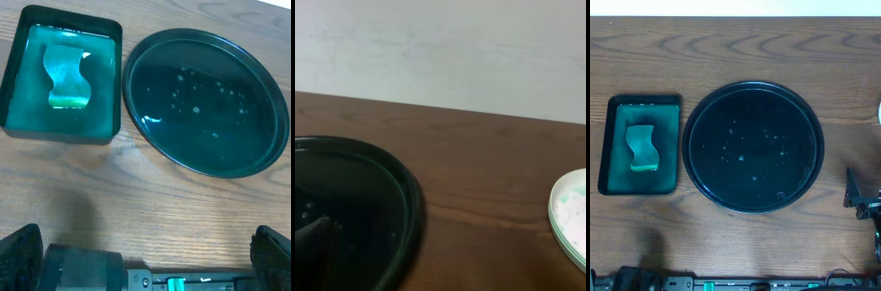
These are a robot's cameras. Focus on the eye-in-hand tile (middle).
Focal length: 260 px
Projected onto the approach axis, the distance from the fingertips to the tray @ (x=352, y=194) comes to 21.4 cm.
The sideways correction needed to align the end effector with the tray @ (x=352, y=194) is 14.7 cm to the left.
